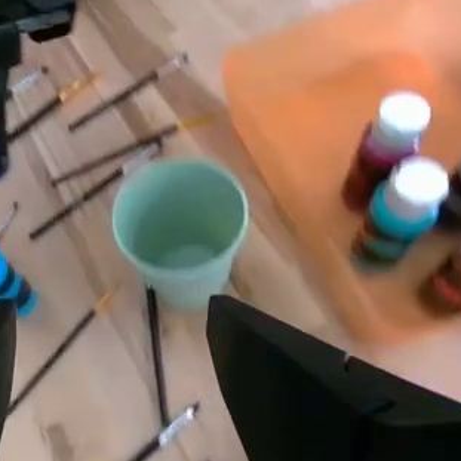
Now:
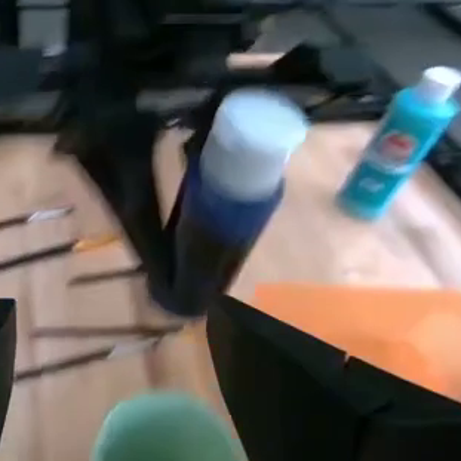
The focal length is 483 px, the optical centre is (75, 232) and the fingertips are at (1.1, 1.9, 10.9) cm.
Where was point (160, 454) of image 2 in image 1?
[188, 224]
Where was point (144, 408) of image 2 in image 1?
[148, 183]
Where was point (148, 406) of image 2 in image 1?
[151, 181]
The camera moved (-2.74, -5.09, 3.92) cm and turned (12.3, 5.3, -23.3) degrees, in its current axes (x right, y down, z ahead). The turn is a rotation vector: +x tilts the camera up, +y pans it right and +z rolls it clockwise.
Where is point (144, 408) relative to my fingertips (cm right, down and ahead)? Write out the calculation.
Same point in image 1: (148, 183)
Lens distortion: small
With the camera's turn undone = (148, 183) rotated by (-12.3, -5.3, 23.3) degrees = (97, 308)
Parallax in y = 308 − 408 = -100 px
Pixels from centre = 308 − 232 = 76 px
Depth = (focal length × move down − pixels from centre × move ahead) / parallax = (483 × (-5.09) − 76 × 3.92) / (-100) = (-2458.47 − 297.92) / (-100) = -2756.39 / (-100) = 27.6 cm
Right of the camera = (x − centre x) × depth / focal length = (144 − 75) × 27.6 / 483 = 3.9 cm
Down from the camera = (y − centre y) × depth / focal length = (408 − 232) × 27.6 / 483 = 10.1 cm
Offset = (right, down, depth) − fingertips = (3.9, 10.1, 27.6) − (1.1, 1.9, 10.9) = (2.8, 8.2, 16.7) cm
Between the fingers? no
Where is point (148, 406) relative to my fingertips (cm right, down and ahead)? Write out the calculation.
Same point in image 1: (151, 181)
Lens distortion: small
With the camera's turn undone = (151, 181) rotated by (-12.3, -5.3, 23.3) degrees = (100, 308)
Parallax in y = 308 − 406 = -98 px
Pixels from centre = 308 − 232 = 76 px
Depth = (focal length × move down − pixels from centre × move ahead) / parallax = (483 × (-5.09) − 76 × 3.92) / (-98) = (-2458.47 − 297.92) / (-98) = -2756.39 / (-98) = 28.1 cm
Right of the camera = (x − centre x) × depth / focal length = (148 − 75) × 28.1 / 483 = 4.2 cm
Down from the camera = (y − centre y) × depth / focal length = (406 − 232) × 28.1 / 483 = 10.1 cm
Offset = (right, down, depth) − fingertips = (4.2, 10.1, 28.1) − (1.1, 1.9, 10.9) = (3.1, 8.2, 17.2) cm
Between the fingers? no
